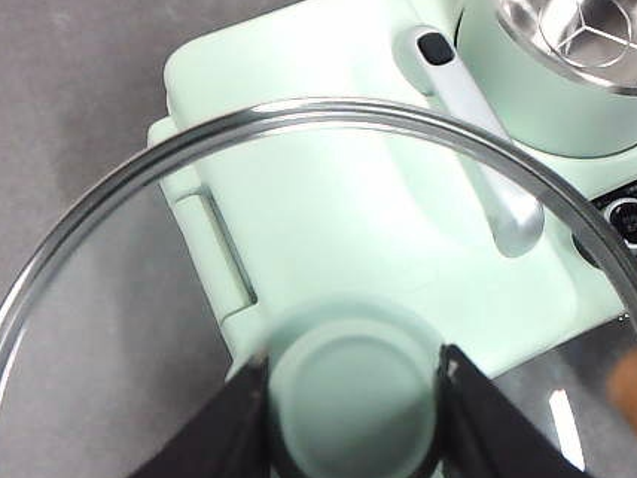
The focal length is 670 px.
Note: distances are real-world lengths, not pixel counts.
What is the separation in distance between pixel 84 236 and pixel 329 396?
0.080m

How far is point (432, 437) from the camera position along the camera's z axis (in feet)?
0.367

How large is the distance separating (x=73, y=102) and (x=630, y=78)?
15.00 inches

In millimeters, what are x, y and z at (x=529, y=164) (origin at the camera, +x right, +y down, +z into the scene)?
(55, -19, 173)

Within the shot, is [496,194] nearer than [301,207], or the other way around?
[496,194]

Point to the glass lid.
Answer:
[93, 240]

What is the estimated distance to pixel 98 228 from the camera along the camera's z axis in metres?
0.165

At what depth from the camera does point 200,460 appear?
0.286 feet

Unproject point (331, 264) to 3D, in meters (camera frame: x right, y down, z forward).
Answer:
(0.007, 0.014, 0.369)

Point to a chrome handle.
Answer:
(482, 171)

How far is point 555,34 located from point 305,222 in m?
0.208

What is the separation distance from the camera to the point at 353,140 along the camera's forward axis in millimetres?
392

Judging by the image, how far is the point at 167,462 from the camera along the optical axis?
0.087m

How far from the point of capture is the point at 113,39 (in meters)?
0.514

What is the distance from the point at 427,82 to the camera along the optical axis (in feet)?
1.216

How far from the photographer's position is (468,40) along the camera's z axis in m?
0.414

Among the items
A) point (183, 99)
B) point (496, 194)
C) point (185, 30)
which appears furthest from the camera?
point (185, 30)

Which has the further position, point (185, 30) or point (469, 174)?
point (185, 30)

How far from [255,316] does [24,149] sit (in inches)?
9.12

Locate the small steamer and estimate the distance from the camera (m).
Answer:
(612, 2), 0.427 m
